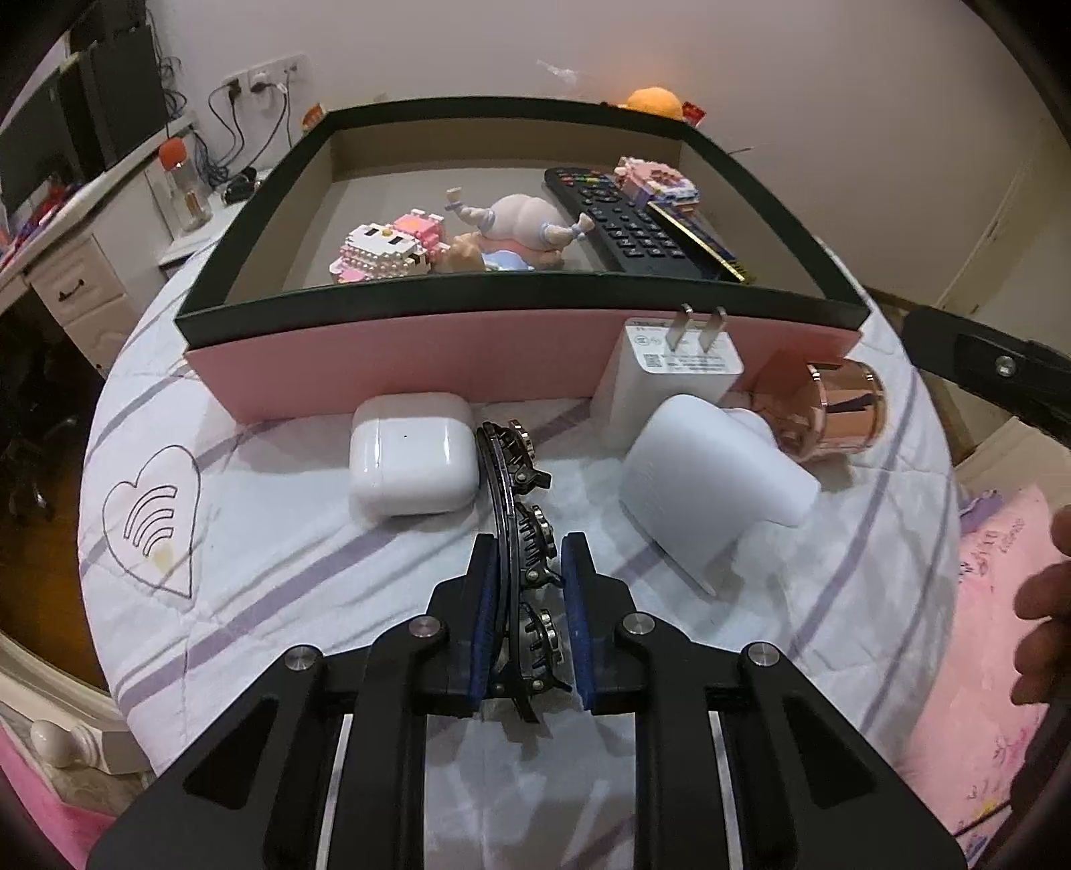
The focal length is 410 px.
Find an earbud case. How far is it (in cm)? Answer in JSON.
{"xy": [409, 462], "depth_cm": 12.3}
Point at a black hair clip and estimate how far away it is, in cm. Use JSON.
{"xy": [519, 529], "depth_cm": 12.1}
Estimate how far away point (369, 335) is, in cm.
11.6
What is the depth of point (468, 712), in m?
0.07
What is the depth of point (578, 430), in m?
0.15
